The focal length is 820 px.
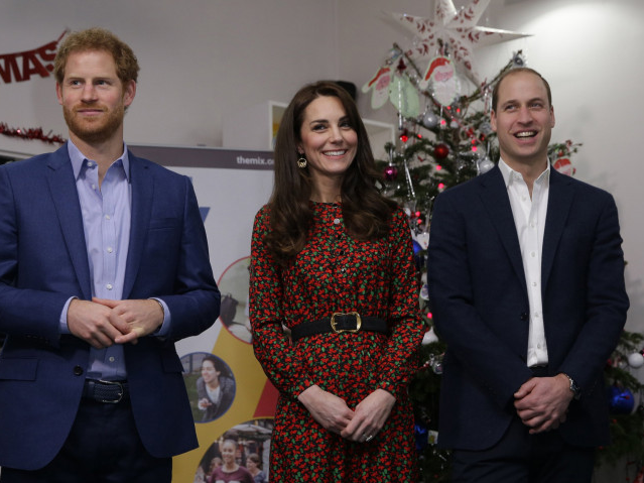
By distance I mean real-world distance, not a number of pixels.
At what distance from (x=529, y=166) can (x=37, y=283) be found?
1430 mm

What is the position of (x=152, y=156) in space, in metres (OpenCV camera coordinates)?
(-0.75, -0.38, 3.60)

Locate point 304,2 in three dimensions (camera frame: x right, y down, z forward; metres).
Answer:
(-0.14, -1.88, 6.43)

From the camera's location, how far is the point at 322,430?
217 cm

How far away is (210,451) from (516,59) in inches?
94.6

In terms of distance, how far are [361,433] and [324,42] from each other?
4.88 m

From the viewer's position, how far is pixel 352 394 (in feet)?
7.20

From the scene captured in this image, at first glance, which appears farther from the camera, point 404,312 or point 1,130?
point 1,130

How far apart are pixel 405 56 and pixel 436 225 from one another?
2081mm

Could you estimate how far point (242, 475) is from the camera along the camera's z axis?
135 inches

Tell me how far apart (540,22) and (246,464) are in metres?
3.25

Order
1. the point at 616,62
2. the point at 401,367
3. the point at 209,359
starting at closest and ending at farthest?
the point at 401,367 → the point at 209,359 → the point at 616,62

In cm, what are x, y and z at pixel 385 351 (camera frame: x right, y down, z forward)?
(18, 30, 226)

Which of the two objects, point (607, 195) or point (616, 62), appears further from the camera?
point (616, 62)

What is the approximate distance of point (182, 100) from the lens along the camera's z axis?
560cm

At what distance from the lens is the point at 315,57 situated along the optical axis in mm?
6469

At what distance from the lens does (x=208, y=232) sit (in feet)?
11.9

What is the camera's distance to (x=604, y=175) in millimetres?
4639

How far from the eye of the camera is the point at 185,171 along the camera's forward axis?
3643mm

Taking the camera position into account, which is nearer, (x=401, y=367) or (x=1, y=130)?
(x=401, y=367)

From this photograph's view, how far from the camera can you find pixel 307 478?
2.15 meters

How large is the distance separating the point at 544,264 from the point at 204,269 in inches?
36.6

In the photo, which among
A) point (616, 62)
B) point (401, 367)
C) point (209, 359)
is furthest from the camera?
point (616, 62)
